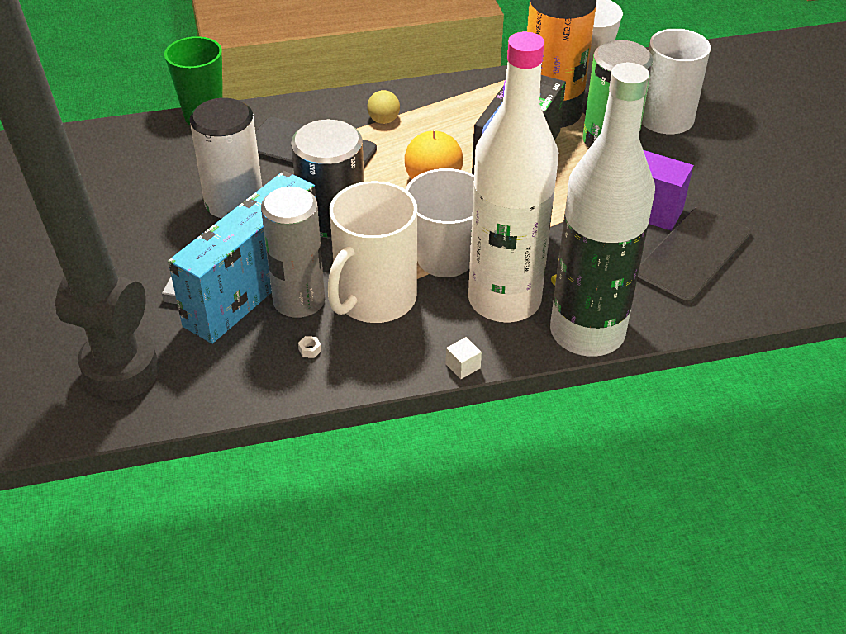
<question>Quick sanity check: the mug at <675, 80> more than 3000mm out from the camera? Answer yes or no.</question>
<answer>no</answer>
<question>Please identify which of the cup at <444, 204> and the bottle at <513, 194> is nearest the camera.</question>
<answer>The bottle is closest.</answer>
<question>Can you tell how far the nut at <307, 343> is from the camera (mm)?</question>
<answer>Roughly 1081mm.</answer>
<question>What's nearer the camera in this picture, the spot at pixel <225, 205> or the spot at pixel <214, 4>?</question>
<answer>The spot at pixel <225, 205> sits closer.</answer>
<question>Compute the depth of the spot at pixel <368, 71> in camera coordinates. Report lengths in mm.</question>
<answer>Around 2538mm.</answer>
